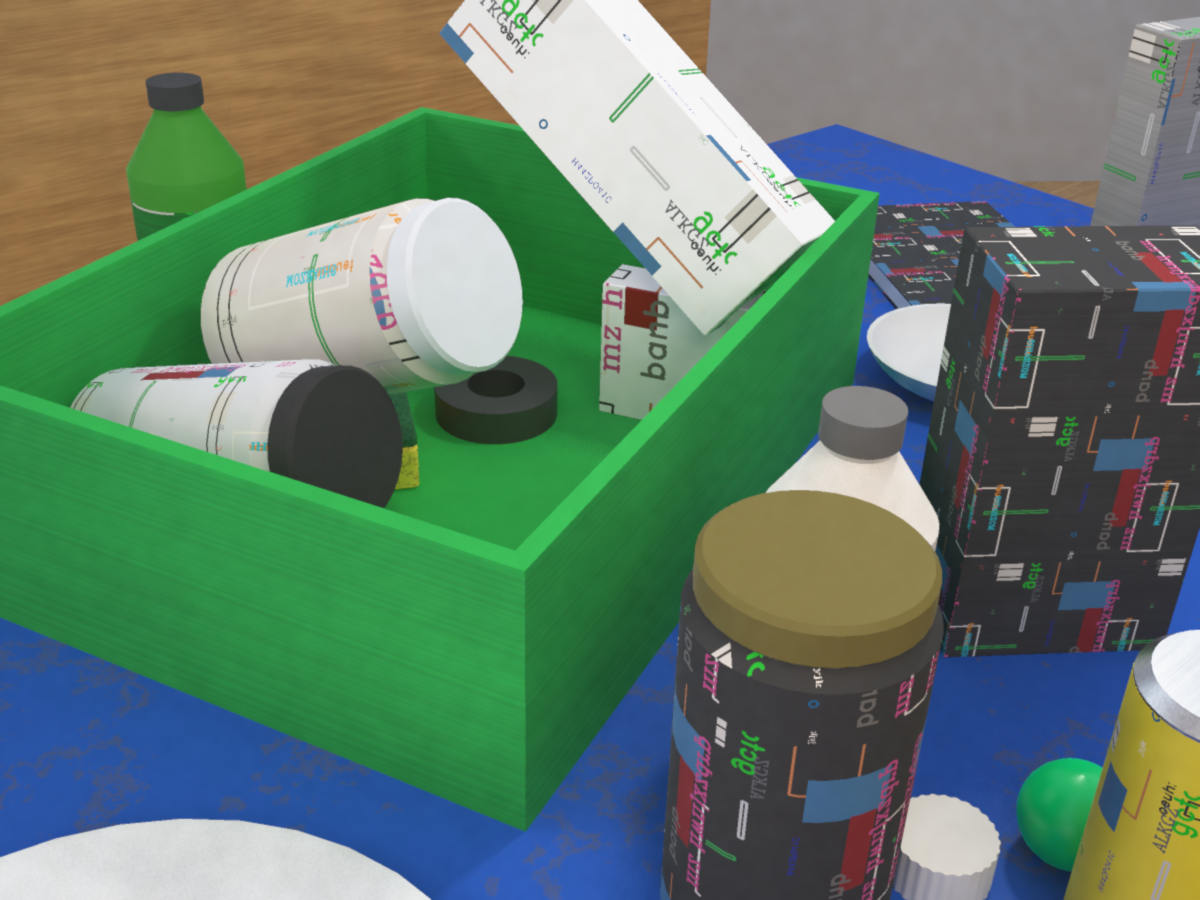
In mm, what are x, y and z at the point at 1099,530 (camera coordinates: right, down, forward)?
(209, 34, 567)

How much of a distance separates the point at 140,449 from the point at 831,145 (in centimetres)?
82.5

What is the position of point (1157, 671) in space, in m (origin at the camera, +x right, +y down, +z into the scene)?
(0.159, 0.063, 0.386)

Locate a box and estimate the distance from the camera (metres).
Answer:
(1066,438), 0.542 metres

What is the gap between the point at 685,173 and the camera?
67.9 cm

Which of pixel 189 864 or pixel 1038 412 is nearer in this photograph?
pixel 189 864

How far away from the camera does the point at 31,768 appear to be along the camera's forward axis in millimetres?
527

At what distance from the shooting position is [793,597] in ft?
1.246

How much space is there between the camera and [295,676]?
1.725ft

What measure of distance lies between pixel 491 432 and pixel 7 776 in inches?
11.89

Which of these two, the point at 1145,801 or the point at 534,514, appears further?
the point at 534,514

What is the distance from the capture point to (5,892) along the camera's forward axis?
1.497ft

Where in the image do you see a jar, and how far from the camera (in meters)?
[799, 700], 0.378 meters

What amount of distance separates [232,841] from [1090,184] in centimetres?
364.2

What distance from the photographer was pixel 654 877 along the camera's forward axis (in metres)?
0.489

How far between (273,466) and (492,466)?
0.593 ft

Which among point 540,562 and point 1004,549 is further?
point 1004,549

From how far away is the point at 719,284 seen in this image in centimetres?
68.8

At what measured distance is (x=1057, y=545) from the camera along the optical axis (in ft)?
1.869
